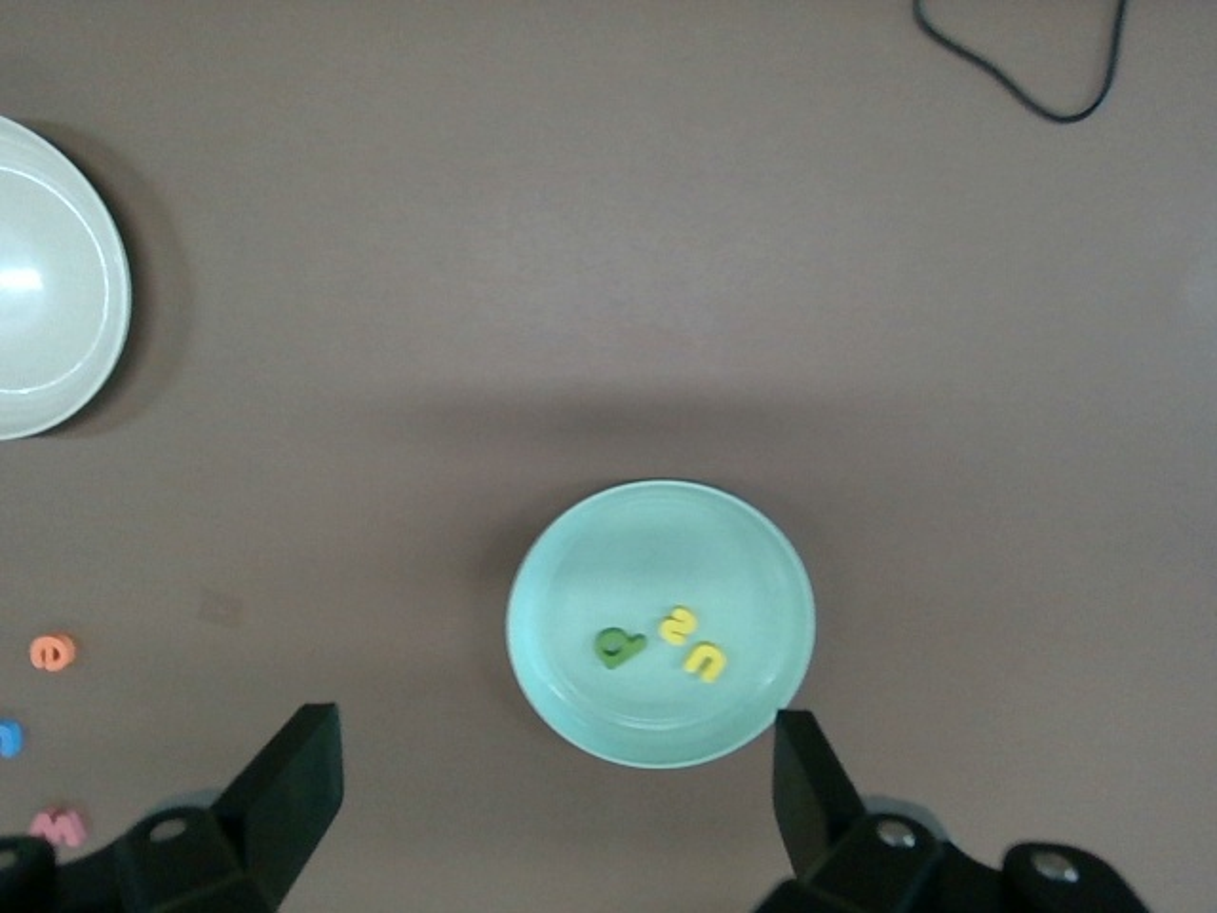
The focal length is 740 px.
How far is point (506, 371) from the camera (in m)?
0.48
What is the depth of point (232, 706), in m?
0.52
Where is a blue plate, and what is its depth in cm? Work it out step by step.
Location: (660, 609)
Opposite edges: (508, 624), (814, 624)
Size in pixels = 814 - 508 = 306 px
True size ≈ 20.0 cm
Depth = focal length * true size / size in pixels = 740 * 20.0 / 306 = 48.4 cm
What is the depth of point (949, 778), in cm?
52.0
